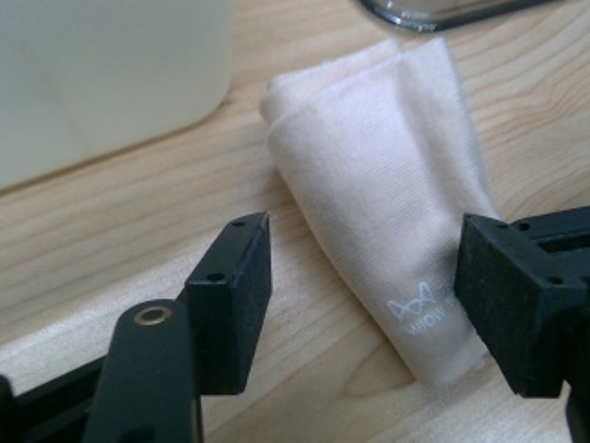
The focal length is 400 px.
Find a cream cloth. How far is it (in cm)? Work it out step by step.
Pixel: (373, 144)
Edge pixels: (345, 58), (451, 383)
Span in pixels = sqrt((451 - 345)^2 + (383 - 58)^2) = 342 px
Real span ≈ 9.3 cm
Distance = focal length * real span / span in pixels = 400 * 9.3 / 342 = 10.9 cm
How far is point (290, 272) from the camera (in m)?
0.122
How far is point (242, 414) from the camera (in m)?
0.101
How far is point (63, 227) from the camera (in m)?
0.116
